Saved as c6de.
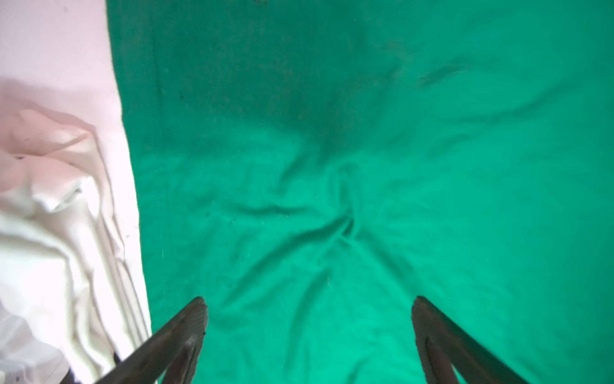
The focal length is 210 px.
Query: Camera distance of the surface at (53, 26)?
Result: 13.5 centimetres.
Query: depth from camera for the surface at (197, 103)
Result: 14.8 centimetres.
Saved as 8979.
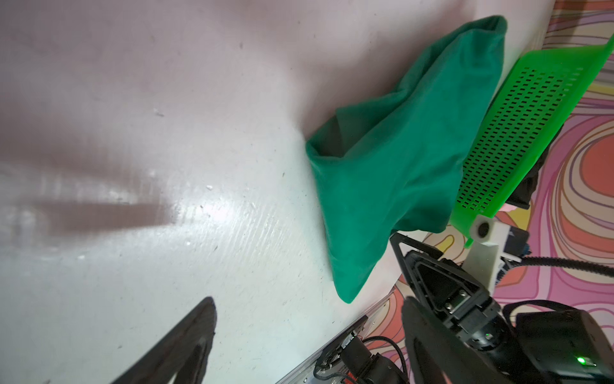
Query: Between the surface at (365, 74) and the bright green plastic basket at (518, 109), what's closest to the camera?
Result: The surface at (365, 74).
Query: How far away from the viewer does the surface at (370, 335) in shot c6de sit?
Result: 19.9 centimetres.
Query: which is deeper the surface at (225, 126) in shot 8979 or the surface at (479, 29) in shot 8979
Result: The surface at (479, 29) in shot 8979.
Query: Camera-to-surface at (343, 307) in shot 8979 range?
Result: 40.2 centimetres.
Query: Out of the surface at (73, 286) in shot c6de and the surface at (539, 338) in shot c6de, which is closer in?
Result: The surface at (73, 286) in shot c6de.
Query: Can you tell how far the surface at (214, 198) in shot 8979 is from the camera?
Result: 11.1 centimetres.
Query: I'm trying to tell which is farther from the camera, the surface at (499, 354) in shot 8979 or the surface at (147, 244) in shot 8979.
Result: The surface at (499, 354) in shot 8979.
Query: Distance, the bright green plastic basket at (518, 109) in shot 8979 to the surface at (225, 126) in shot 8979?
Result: 48.2 centimetres.
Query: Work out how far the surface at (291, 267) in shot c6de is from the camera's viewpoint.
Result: 17.9 centimetres.
